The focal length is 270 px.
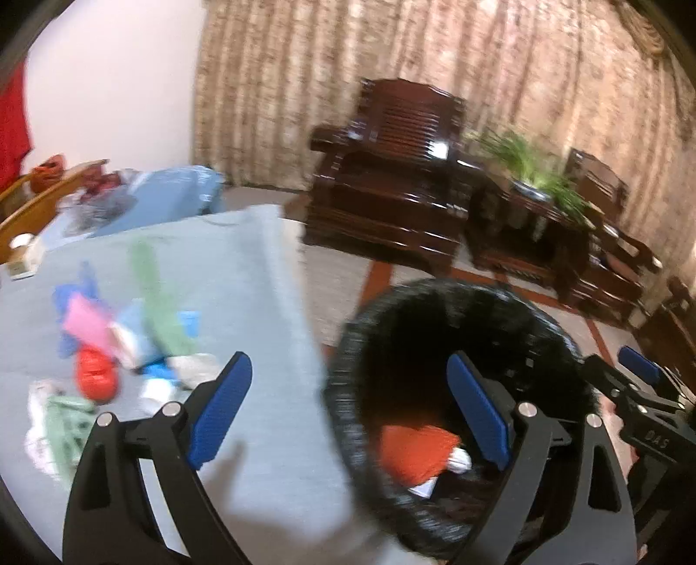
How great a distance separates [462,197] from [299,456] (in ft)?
4.07

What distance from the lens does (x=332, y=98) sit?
162.7 cm

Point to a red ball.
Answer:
(95,374)

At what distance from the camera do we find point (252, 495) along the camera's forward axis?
0.463 ft

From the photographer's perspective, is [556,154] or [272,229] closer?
[272,229]

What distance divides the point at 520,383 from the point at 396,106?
5.661 ft

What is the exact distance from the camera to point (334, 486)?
15.4 centimetres

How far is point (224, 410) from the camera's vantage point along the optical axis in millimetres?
81

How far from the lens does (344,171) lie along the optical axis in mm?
1320

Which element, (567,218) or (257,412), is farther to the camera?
(567,218)

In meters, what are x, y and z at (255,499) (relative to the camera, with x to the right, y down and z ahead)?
(-0.070, 0.157, 0.139)

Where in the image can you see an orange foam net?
[413, 452]

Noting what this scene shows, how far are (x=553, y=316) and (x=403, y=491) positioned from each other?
1530mm

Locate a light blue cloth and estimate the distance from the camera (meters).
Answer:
[243, 270], 0.341 meters

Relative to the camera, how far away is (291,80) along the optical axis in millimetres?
1576

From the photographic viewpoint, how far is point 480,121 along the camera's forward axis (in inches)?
56.48

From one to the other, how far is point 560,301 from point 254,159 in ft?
8.26

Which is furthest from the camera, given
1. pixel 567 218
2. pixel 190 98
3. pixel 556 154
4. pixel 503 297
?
pixel 190 98

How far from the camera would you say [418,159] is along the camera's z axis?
60.04 inches

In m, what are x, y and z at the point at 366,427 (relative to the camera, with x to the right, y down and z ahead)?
(0.012, 0.106, 0.178)
